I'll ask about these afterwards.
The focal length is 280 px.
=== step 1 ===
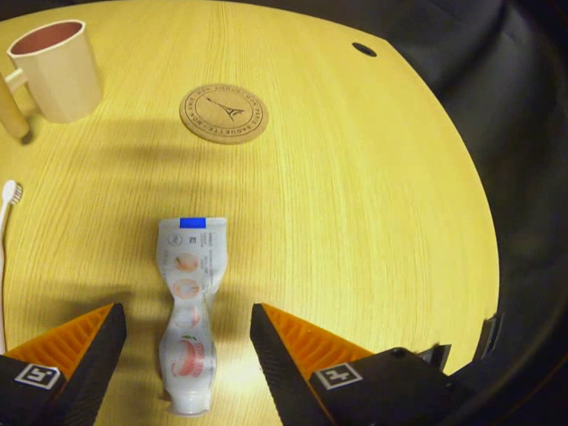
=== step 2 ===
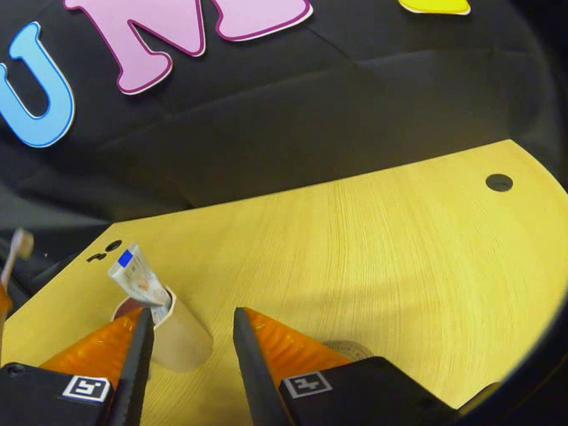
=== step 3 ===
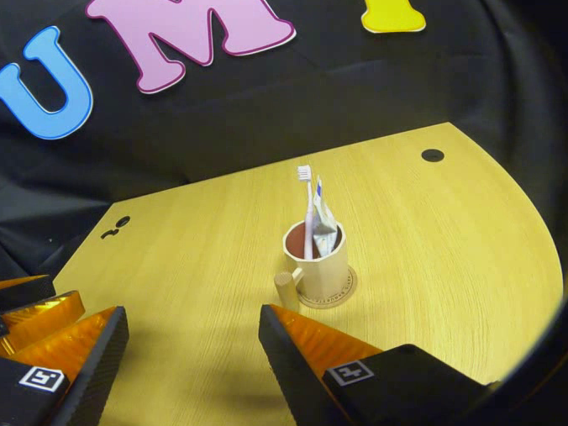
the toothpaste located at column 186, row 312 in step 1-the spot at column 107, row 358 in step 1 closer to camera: spot at column 107, row 358 in step 1
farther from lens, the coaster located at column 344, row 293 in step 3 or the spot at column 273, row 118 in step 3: spot at column 273, row 118 in step 3
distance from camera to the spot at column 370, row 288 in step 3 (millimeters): 363
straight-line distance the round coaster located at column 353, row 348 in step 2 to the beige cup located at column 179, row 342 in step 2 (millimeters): 170
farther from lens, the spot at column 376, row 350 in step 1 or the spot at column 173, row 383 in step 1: spot at column 376, row 350 in step 1
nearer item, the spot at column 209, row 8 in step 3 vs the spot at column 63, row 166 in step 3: spot at column 209, row 8 in step 3
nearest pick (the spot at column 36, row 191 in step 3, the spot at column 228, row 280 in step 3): spot at column 228, row 280 in step 3
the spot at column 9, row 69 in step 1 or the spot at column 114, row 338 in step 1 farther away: spot at column 9, row 69 in step 1
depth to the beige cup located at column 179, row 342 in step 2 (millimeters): 221
